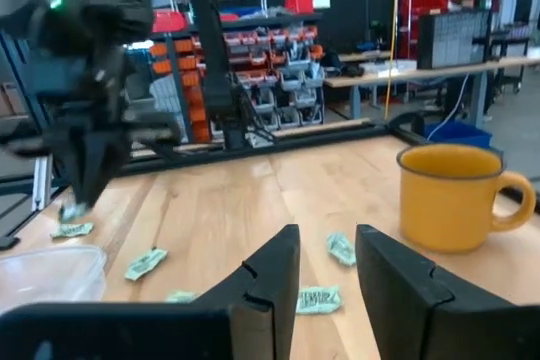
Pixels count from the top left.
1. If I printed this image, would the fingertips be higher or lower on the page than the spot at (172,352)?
Higher
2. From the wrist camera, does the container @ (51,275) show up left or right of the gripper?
left
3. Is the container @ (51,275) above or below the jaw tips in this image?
Below
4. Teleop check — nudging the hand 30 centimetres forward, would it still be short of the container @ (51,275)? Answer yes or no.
No
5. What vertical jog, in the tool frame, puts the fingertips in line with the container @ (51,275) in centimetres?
down 18.2
